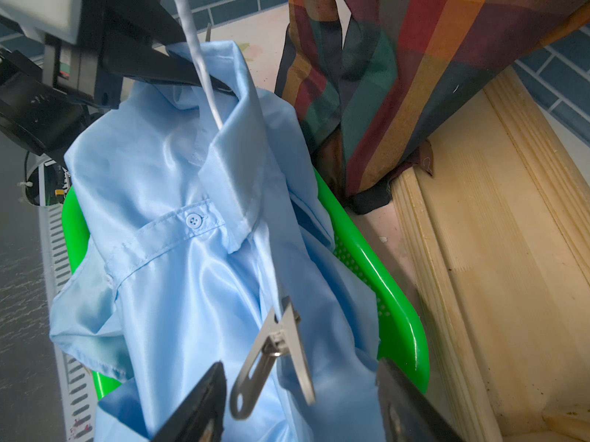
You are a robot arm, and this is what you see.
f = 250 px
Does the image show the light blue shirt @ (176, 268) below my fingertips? no
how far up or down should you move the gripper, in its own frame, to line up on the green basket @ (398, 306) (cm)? 7.6 down
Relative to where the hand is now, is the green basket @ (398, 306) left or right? right
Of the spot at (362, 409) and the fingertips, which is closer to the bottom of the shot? the spot at (362, 409)
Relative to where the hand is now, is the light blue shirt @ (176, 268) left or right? left
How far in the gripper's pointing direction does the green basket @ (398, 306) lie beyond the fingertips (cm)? 11.5
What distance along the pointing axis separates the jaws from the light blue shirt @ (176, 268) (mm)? 93
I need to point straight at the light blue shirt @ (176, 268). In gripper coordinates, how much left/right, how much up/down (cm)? 9.2 left, 2.2 down
